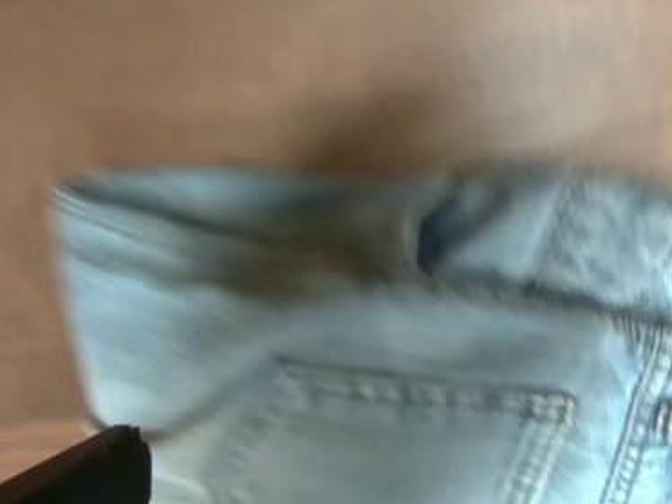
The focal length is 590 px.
Camera distance of the spot at pixel (x=472, y=152)?
Answer:
26.3 centimeters
In terms of depth, which comes first from the camera: the spot at pixel (x=105, y=136) or the spot at pixel (x=541, y=107)?
Answer:
the spot at pixel (x=541, y=107)
Not the pixel distance, the real one: how far is the spot at pixel (x=472, y=152) from the spot at pixel (x=40, y=295)?
Answer:
22.6 centimeters
Looking at this photo, what's the depth of the spot at pixel (x=206, y=420)?
Answer:
29.9 centimeters
Estimate the real-world distance between the spot at pixel (x=324, y=228) and the spot at pixel (x=206, y=420).
Answer:
11.1 centimeters
From where the camera sits, does the spot at pixel (x=324, y=228) lie nearer than the spot at pixel (x=40, y=295)? Answer yes or no.
Answer:
yes
Has the spot at pixel (x=228, y=40) got more than 50 centimeters of space between it and the camera? Answer yes or no.
Answer:
no
